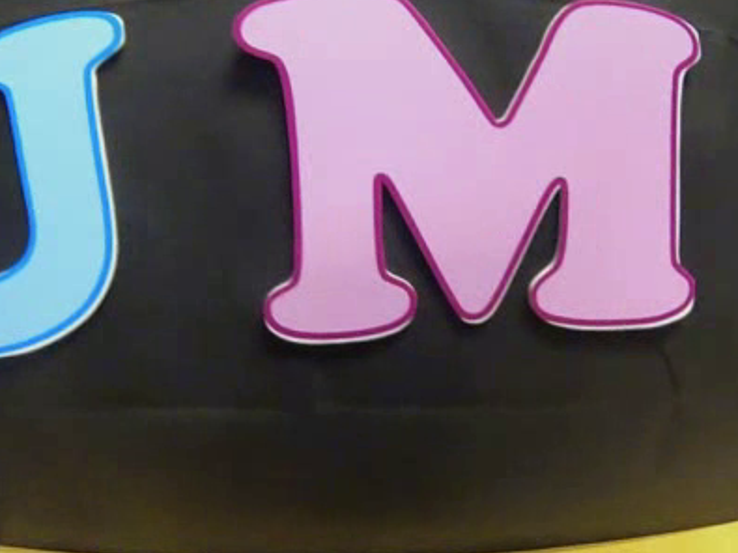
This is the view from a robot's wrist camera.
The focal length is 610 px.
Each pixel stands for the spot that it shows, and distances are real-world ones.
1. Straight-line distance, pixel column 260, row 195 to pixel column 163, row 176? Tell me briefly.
About 7.5 centimetres.
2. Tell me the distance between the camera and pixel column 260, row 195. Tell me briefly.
About 43.1 centimetres.
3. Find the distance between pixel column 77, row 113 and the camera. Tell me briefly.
40.1 centimetres.
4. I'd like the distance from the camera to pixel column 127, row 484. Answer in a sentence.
It's about 52.5 centimetres away.
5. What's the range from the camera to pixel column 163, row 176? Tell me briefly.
Around 42.2 centimetres.
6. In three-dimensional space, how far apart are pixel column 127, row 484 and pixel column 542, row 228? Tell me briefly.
About 47.0 centimetres, straight-line.
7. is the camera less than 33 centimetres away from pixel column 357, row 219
no
